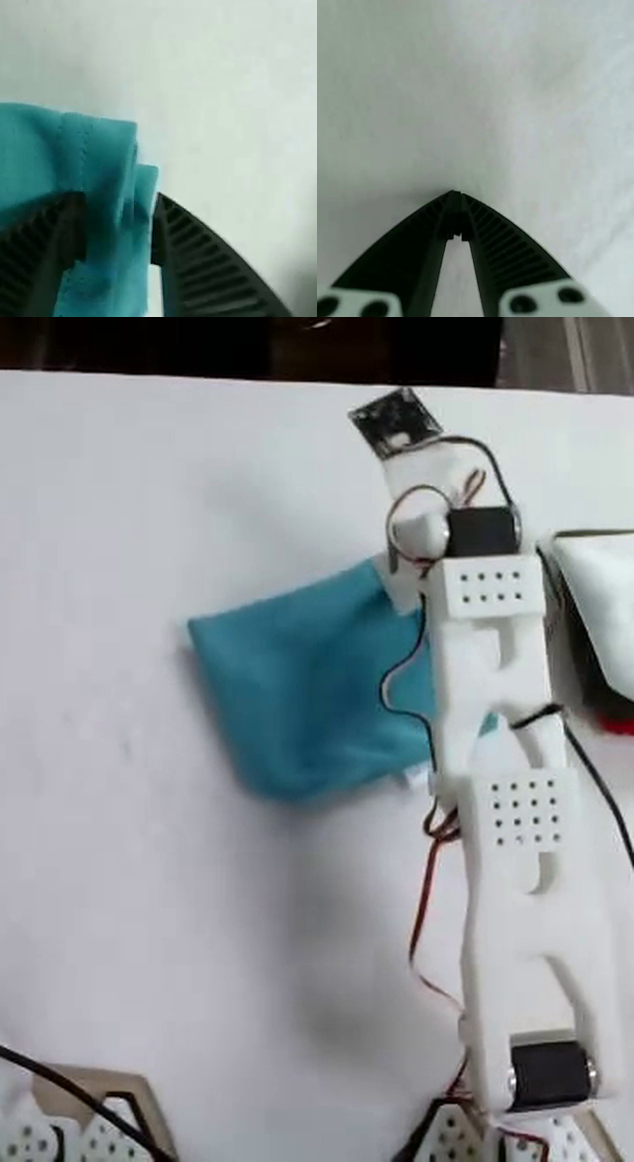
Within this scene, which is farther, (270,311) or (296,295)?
(296,295)

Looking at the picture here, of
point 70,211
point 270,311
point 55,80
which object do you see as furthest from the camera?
point 55,80

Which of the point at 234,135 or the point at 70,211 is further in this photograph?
the point at 234,135

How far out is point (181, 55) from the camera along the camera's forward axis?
161 millimetres

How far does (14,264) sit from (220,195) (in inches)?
3.32

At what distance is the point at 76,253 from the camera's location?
0.128 meters

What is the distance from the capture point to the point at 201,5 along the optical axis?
16.2cm

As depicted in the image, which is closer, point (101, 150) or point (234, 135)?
point (101, 150)

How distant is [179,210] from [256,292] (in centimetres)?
3.4

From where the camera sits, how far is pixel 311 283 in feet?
0.577

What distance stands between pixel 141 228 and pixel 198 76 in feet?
0.182

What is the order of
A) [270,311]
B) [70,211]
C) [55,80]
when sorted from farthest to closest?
[55,80] → [70,211] → [270,311]

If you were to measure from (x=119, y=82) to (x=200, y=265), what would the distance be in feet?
0.244

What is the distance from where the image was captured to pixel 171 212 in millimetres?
124

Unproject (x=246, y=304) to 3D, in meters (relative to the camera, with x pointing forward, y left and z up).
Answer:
(0.093, -0.016, -0.027)

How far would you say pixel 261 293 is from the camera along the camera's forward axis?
96mm

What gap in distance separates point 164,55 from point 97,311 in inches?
3.34

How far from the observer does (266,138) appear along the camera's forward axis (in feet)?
0.556

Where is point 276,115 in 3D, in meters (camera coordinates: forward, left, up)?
(0.170, -0.041, 0.015)

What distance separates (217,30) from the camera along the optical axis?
0.536 feet

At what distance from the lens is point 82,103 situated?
15.3cm

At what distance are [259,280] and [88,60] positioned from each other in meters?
0.090

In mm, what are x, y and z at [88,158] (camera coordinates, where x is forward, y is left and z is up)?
(137, 21, 0)
